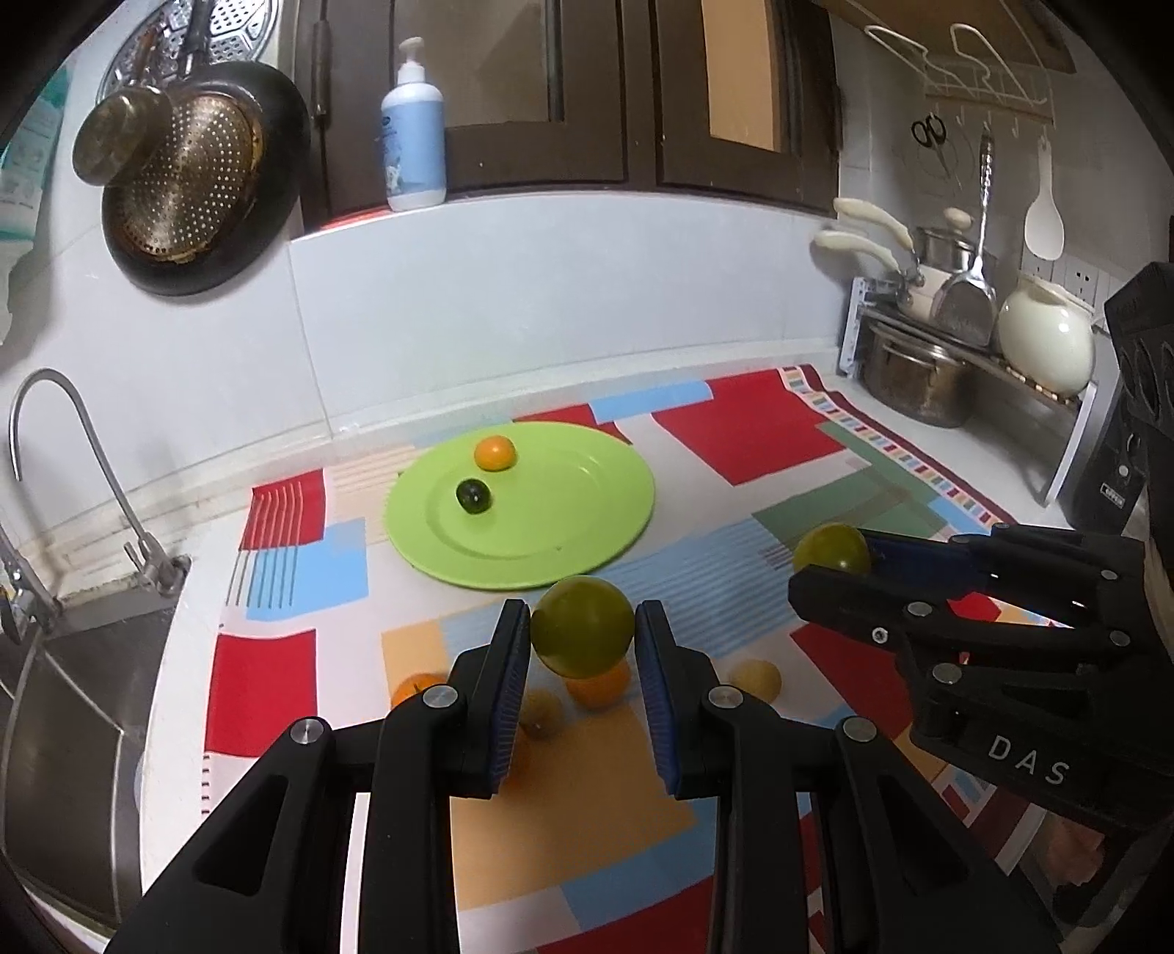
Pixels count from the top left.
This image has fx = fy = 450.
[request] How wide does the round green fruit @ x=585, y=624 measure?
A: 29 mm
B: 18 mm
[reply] A
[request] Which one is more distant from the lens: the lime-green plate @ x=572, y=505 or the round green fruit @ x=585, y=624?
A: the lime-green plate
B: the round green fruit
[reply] A
